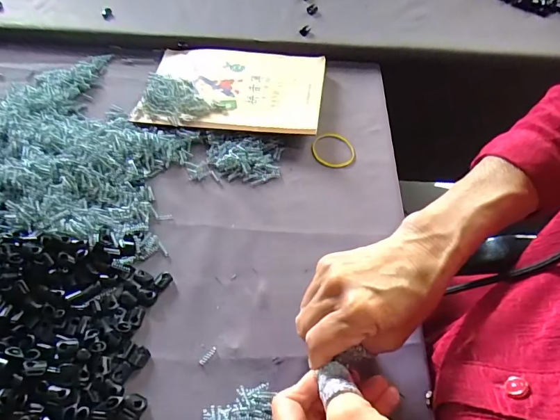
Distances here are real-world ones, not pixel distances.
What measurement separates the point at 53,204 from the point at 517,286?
0.373m

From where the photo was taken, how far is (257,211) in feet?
1.276

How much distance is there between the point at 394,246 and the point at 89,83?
1.389ft

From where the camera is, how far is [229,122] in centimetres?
44.6

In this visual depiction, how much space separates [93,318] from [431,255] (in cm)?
25.6

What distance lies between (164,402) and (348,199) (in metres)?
0.240

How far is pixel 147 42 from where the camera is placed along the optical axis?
54.4cm

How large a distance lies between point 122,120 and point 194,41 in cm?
16.0

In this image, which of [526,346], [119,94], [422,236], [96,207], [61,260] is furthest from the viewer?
[119,94]

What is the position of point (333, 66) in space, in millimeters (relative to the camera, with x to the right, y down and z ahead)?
(71, -189, 531)

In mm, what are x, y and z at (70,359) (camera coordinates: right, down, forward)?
(-151, 108, 292)

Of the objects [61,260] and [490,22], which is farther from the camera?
[490,22]

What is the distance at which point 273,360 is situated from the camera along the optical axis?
0.304 m

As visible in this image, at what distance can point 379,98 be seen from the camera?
1.604ft

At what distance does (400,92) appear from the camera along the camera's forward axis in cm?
61.4

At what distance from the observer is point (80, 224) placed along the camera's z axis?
356mm

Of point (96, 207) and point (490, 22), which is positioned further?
point (490, 22)

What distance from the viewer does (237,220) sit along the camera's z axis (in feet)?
1.251

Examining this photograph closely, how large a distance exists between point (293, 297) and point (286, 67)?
0.297m

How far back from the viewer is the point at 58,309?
31.4 cm

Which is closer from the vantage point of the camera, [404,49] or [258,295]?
[258,295]

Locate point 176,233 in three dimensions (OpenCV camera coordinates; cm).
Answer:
(-9.6, 2.2, 37.4)

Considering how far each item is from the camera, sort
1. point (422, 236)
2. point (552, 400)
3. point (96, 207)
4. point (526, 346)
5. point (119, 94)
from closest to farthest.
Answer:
point (552, 400) → point (526, 346) → point (422, 236) → point (96, 207) → point (119, 94)
